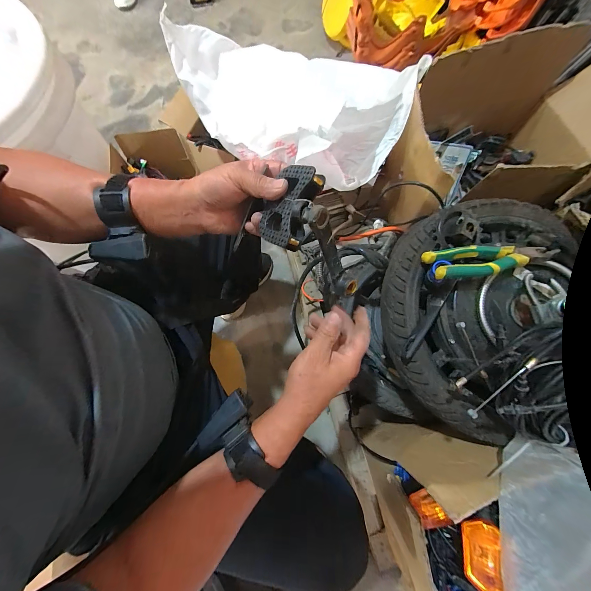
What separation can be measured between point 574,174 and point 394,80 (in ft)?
1.306

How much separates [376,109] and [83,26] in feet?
5.459

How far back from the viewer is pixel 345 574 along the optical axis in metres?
0.316

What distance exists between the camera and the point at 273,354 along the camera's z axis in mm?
812

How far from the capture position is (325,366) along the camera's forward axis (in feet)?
0.927

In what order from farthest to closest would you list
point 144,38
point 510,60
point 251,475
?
point 144,38
point 510,60
point 251,475

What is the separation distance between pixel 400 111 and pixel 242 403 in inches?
25.00

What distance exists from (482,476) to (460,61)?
2.710 feet

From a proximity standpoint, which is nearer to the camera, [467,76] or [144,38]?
[467,76]

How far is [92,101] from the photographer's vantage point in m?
1.076

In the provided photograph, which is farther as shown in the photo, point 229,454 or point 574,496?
point 574,496

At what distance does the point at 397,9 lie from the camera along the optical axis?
981 mm

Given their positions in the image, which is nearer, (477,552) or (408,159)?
(477,552)

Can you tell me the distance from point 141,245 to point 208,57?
1.843 ft

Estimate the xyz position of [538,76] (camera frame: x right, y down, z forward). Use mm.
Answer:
(596, -537, 616)

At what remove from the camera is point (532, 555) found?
0.881ft

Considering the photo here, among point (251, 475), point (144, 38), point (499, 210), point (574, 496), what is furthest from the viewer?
point (144, 38)

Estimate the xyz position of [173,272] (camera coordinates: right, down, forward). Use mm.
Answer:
(-206, -39, 423)

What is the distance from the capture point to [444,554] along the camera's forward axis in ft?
1.181

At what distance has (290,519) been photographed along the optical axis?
0.361 meters

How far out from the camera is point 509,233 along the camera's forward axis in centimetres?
42.9

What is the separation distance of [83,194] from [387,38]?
125.6 cm

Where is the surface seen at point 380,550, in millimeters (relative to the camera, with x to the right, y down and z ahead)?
(205, 613, 604)
